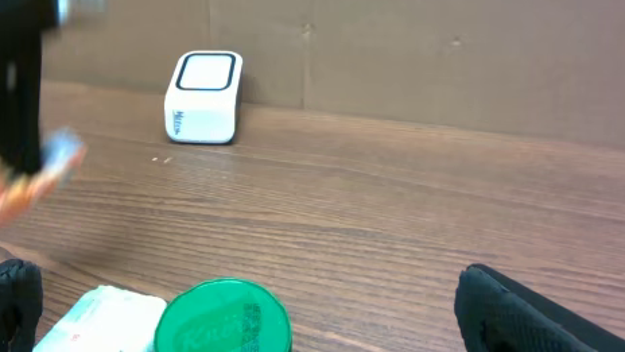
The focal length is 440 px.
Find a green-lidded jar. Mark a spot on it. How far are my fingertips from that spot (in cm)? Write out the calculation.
Where the fingertips would meet: pixel (248, 284), depth ~ 9.5 cm
Green-lidded jar: pixel (224, 328), depth ~ 20.6 cm
Ahead = object depth - fingertip depth = 20.6 - 9.5 = 11.1 cm
Right of the fingertips ~ -1.2 cm
Down from the fingertips ~ 6.2 cm
Straight-line distance = sqrt(ahead**2 + right**2 + down**2) = sqrt(11.1**2 + (-1.2)**2 + 6.2**2) = 12.8 cm
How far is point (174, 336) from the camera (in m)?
0.204
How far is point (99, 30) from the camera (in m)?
0.740
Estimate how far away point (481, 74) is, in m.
0.545
